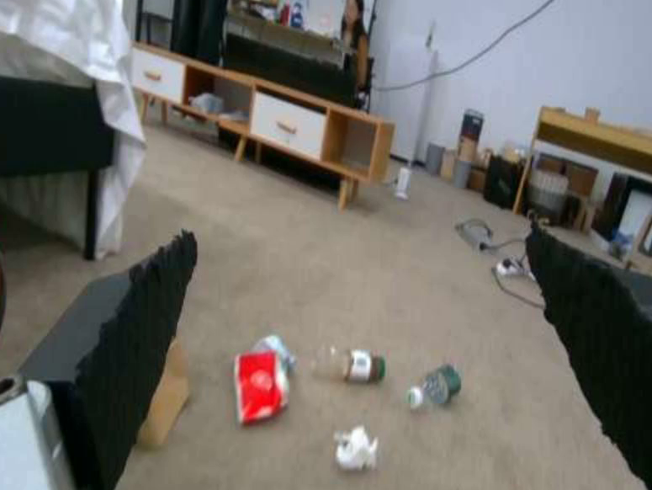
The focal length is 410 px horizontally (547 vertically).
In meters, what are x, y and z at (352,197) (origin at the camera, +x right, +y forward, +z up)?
(0.155, 2.404, 0.209)

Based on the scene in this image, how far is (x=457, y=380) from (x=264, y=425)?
450 millimetres

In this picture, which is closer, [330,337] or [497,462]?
[497,462]

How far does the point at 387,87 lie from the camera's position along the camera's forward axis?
4.793 metres

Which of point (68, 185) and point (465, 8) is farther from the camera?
point (465, 8)

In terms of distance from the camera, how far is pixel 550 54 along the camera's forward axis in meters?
4.318

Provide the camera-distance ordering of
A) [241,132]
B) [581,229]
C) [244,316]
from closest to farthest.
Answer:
[244,316]
[241,132]
[581,229]

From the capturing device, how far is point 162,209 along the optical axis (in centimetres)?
149.0

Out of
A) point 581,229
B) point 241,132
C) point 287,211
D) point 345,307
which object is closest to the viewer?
point 345,307

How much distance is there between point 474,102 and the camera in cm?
461.7

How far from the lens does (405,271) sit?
1.618 m

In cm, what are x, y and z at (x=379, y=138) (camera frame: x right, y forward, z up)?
(27.5, 207.9, 40.6)

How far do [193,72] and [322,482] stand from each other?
89.03 inches

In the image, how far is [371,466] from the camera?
2.330 feet

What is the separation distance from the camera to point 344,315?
1174mm

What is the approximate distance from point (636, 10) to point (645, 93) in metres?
0.628

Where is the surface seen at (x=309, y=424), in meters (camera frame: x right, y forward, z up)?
(-0.031, 0.763, -0.253)

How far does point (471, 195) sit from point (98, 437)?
4.226 meters

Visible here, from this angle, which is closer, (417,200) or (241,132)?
(241,132)

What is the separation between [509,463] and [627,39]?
4634mm

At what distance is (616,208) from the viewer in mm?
3434

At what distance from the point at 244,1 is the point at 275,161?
1622 mm

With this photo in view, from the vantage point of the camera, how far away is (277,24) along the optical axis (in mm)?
3606
